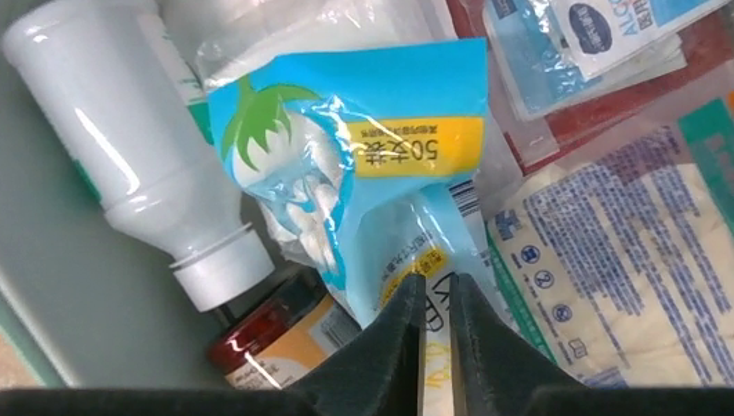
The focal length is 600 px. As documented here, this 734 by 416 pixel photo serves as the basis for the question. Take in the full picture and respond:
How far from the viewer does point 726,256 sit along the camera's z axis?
0.528 feet

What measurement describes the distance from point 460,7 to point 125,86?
0.100 m

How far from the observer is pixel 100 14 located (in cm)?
18.3

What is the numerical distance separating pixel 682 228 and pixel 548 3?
0.242ft

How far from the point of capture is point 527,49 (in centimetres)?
16.2

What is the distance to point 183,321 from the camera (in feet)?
0.705

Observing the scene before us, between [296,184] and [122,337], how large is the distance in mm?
82

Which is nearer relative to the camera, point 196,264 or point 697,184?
point 697,184

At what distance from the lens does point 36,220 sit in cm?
18.5

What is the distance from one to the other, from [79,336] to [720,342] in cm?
18.5

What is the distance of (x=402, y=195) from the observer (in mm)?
139

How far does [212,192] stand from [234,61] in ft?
0.134

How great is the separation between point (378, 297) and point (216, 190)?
0.237 ft

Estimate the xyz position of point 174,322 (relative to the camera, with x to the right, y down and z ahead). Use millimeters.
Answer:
(-64, 39, 211)

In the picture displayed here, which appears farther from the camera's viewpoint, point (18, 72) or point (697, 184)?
point (18, 72)

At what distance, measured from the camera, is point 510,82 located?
16.5 centimetres

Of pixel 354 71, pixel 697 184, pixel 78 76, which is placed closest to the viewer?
pixel 354 71

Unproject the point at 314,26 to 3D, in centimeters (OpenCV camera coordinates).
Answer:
(-1.4, -5.1, 17.3)

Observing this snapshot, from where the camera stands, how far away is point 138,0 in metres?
0.192

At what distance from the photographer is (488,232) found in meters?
0.165

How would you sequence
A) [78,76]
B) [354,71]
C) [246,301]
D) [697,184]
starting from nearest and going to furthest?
[354,71] → [697,184] → [78,76] → [246,301]

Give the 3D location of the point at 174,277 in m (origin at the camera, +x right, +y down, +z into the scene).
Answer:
(-0.066, 0.024, 0.220)

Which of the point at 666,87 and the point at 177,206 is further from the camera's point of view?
the point at 177,206
